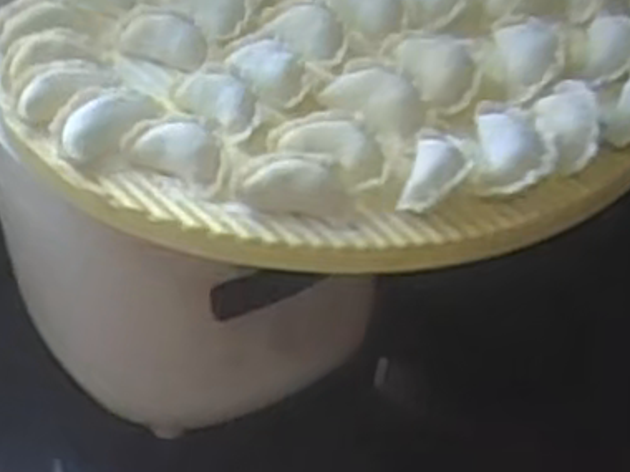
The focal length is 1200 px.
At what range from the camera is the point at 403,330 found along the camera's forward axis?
0.731 metres

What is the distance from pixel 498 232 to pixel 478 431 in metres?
0.235

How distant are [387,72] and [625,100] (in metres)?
0.122

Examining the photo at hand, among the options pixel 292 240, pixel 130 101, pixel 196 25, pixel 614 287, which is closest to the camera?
pixel 292 240

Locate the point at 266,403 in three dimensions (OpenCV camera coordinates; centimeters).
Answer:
(-3.0, 10.1, 73.0)

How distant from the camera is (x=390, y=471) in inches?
30.29

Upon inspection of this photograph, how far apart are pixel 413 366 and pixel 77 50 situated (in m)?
0.279

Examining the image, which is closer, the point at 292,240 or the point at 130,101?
the point at 292,240

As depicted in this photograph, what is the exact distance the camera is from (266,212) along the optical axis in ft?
1.855

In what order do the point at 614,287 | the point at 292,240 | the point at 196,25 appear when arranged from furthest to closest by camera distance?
the point at 614,287
the point at 196,25
the point at 292,240

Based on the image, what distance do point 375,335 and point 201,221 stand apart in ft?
0.640

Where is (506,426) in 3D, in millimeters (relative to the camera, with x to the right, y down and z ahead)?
(121, 121, 767)

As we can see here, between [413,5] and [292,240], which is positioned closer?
[292,240]

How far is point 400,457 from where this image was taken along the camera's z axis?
768 mm

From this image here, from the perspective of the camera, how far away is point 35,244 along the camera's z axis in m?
0.689

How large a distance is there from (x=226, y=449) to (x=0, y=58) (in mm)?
273

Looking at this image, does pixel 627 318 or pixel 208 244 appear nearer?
pixel 208 244

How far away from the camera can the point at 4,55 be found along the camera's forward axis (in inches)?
27.15

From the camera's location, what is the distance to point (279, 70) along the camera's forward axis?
2.094ft

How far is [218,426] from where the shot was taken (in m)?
0.733

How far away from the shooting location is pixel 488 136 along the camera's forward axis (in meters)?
0.599

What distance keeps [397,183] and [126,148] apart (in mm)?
137

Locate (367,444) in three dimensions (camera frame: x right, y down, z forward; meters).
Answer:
(0.033, 0.132, 0.761)
